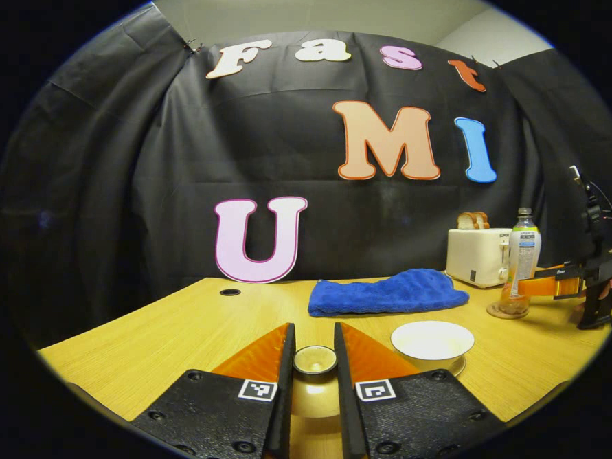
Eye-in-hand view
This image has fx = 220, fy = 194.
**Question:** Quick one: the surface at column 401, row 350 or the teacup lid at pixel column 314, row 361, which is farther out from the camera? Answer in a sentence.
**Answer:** In this photo, of the teacup lid at pixel column 314, row 361 and the surface at column 401, row 350, the more distant one is the surface at column 401, row 350.

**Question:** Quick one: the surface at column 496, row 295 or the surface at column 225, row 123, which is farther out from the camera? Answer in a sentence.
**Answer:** In this photo, of the surface at column 225, row 123 and the surface at column 496, row 295, the more distant one is the surface at column 225, row 123.

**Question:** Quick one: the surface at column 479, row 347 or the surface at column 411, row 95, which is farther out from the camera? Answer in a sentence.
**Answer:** In this photo, of the surface at column 411, row 95 and the surface at column 479, row 347, the more distant one is the surface at column 411, row 95.

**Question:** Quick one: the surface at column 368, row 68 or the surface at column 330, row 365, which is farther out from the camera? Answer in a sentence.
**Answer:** In this photo, of the surface at column 330, row 365 and the surface at column 368, row 68, the more distant one is the surface at column 368, row 68.

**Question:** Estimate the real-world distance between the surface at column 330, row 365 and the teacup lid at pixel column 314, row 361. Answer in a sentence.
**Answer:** distance from the surface at column 330, row 365 to the teacup lid at pixel column 314, row 361 is roughly 0.010 m

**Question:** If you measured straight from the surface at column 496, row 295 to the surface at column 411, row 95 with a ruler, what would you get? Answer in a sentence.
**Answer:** The surface at column 411, row 95 lies at a distance from the surface at column 496, row 295 of about 0.772 m.

